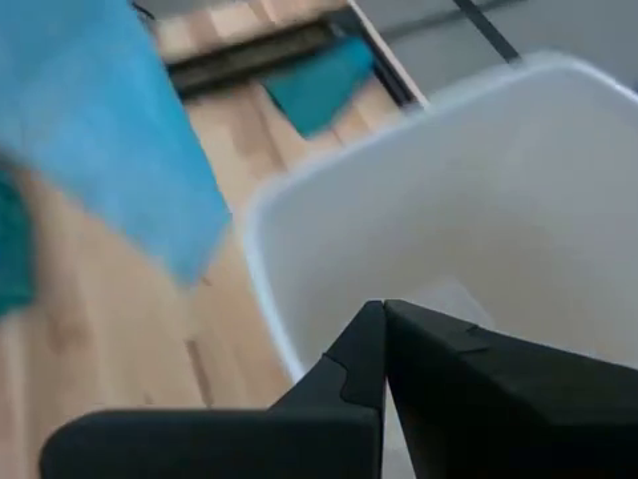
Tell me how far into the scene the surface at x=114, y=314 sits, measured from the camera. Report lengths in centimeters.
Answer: 48.4
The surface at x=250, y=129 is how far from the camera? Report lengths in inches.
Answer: 23.3
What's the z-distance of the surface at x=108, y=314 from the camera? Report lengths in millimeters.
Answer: 484
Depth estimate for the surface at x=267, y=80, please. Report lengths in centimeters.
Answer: 62.6
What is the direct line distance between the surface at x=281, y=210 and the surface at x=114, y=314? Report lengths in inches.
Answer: 13.8
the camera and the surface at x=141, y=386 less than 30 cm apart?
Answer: no
